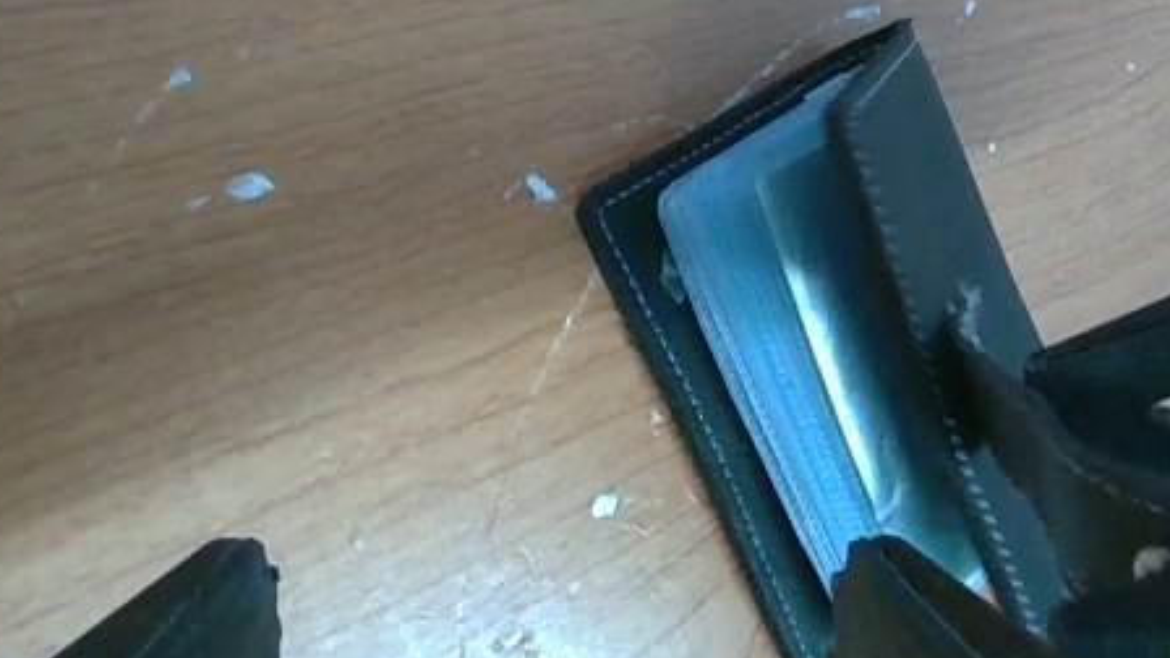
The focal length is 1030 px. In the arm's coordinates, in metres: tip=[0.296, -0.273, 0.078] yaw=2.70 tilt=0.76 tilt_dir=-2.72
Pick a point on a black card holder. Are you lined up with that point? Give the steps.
Black card holder: at (925, 259)
Going straight down, the gripper lands at: (318, 511)
Error right in the picture ≈ 0.087 m
Error up in the picture ≈ 0.038 m
Picture right, in the arm's axes = (cos(yaw), sin(yaw)) = (cos(2.70), sin(2.70)) = (-0.904, 0.427)
Picture up, in the arm's axes = (-sin(yaw), cos(yaw)) = (-0.427, -0.904)
Move = error right × picture right + error up × picture up = 0.087 × (-0.904, 0.427) + 0.038 × (-0.427, -0.904) = (-0.095, 0.003) m
Target = tip + move = (0.296, -0.273) + (-0.095, 0.003) = (0.201, -0.270) m
Length of the move = √((-0.095)² + 0.003²) = 0.095 m
Lined up (within 0.02 m)? 0.095 ≥ 0.02, so no
